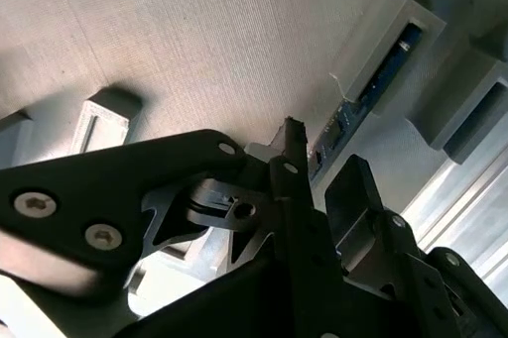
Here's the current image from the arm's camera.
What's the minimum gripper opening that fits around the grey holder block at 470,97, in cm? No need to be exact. 3
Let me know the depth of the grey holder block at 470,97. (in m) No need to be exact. 0.13
